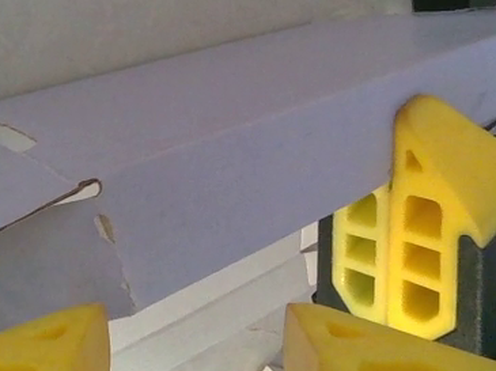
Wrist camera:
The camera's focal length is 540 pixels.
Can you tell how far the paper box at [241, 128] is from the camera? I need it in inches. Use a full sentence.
Along the camera's viewing axis, the paper box at [241, 128] is 4.5 inches out.

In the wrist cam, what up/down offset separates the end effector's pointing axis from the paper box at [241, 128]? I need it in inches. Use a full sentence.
In the tool frame, the up-or-down offset from the tool line to the paper box at [241, 128] is 0.9 inches up.

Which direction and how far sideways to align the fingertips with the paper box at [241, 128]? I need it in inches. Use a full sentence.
Seen from the wrist camera, the paper box at [241, 128] is offset from the fingertips by 0.4 inches right.

